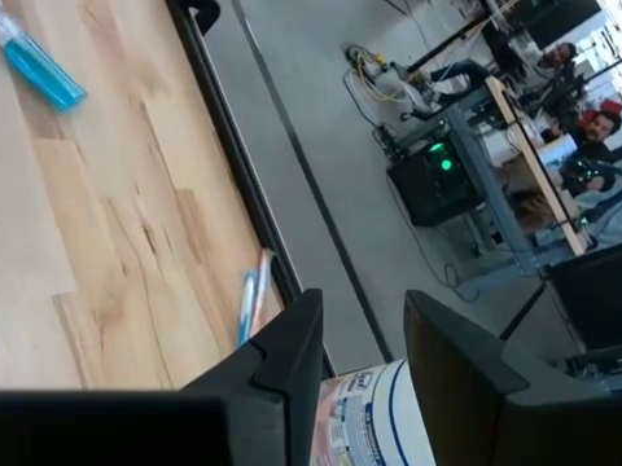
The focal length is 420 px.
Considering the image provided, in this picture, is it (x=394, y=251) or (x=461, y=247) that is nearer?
(x=394, y=251)

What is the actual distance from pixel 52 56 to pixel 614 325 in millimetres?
5734

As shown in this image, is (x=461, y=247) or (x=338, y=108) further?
(x=461, y=247)

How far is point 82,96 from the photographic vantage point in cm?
42.6

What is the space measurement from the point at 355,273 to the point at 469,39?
2397 millimetres

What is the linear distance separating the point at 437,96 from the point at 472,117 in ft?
1.593

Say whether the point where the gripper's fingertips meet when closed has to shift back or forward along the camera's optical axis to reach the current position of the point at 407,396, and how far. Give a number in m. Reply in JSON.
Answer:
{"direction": "forward", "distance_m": 0.199}

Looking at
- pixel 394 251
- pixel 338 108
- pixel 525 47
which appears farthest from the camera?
pixel 525 47

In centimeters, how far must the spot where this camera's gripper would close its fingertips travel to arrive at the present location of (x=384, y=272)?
242.9

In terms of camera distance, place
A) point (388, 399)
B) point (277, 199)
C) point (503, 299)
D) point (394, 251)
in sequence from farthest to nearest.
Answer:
1. point (503, 299)
2. point (394, 251)
3. point (277, 199)
4. point (388, 399)

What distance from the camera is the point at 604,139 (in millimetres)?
3006

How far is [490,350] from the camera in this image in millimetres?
71

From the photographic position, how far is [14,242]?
34.4 cm

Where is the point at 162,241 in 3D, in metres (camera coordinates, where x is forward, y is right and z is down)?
(0.443, -0.155, 0.009)

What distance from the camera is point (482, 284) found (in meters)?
3.104

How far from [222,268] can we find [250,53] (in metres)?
2.211

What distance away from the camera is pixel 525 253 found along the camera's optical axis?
2864mm

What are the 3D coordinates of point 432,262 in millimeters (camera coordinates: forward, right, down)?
(3014, 877, 211)

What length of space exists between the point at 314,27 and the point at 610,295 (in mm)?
4362

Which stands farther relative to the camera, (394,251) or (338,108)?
(338,108)

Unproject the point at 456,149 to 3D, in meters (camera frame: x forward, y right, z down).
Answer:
(2.837, 0.996, -0.569)

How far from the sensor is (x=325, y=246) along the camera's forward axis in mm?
2184

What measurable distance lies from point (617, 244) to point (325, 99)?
400.3 cm

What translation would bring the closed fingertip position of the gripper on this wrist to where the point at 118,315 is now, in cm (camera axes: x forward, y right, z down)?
(27.1, -18.6, 5.5)

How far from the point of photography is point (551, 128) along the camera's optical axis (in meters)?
3.025

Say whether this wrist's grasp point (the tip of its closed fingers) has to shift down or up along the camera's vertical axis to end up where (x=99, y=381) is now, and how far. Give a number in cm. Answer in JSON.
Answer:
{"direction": "down", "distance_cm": 10.2}

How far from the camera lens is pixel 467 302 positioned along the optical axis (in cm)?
313.5
